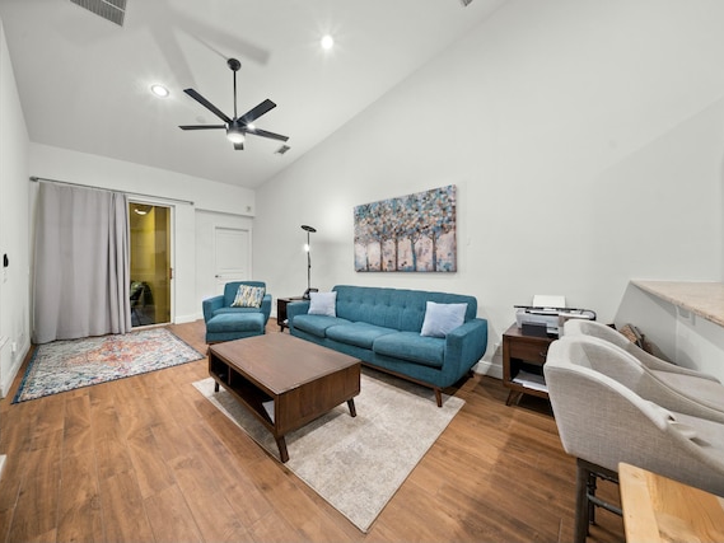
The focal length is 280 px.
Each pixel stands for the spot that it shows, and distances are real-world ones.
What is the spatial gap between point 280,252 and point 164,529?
457 cm

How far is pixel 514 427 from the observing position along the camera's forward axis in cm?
188

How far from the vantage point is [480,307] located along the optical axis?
2808 mm

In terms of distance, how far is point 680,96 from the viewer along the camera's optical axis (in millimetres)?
1799

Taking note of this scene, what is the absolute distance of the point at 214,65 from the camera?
9.85ft

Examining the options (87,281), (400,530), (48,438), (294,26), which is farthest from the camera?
(87,281)

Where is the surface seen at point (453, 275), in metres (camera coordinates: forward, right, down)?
(2.99, 1.02, 0.04)

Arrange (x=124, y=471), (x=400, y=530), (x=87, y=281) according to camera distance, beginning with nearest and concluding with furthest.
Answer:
1. (x=400, y=530)
2. (x=124, y=471)
3. (x=87, y=281)

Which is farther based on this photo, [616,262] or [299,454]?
[616,262]

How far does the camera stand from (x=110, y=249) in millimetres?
4455

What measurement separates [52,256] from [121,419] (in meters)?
3.38

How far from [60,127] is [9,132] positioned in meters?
1.33

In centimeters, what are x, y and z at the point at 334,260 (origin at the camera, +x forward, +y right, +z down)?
(441, -41, -18)

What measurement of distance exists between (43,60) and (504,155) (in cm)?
451

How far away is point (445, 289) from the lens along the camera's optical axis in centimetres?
306

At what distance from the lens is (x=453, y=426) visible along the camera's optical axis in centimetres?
192

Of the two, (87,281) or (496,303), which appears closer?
(496,303)

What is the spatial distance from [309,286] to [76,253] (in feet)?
10.8

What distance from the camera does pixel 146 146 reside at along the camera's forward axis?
4335 millimetres

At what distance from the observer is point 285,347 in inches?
95.4

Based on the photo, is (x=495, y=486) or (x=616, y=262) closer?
(x=495, y=486)

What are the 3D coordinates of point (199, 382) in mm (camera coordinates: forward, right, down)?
(2719, -1526, 1050)

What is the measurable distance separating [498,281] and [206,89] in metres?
3.86
